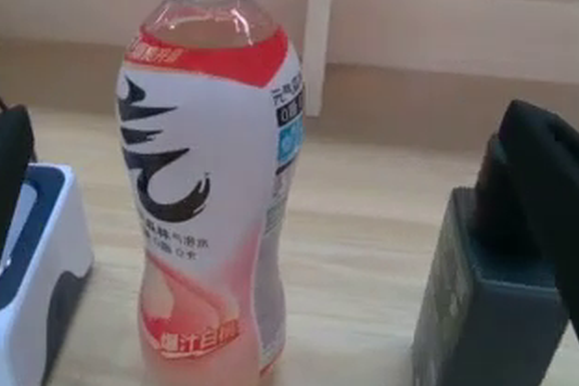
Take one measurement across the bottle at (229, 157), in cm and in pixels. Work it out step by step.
Real span: about 5.8 cm
Edges: (125, 157), (295, 157)
Span in pixels = 295 - 125 = 170 px
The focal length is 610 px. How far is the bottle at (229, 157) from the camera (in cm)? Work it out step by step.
Depth = focal length * real span / span in pixels = 610 * 5.8 / 170 = 20.8 cm
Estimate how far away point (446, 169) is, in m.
0.435
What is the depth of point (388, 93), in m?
0.522
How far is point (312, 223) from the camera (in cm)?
39.3
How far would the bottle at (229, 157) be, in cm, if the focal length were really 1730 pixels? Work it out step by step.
Depth = focal length * real span / span in pixels = 1730 * 5.8 / 170 = 59.0 cm
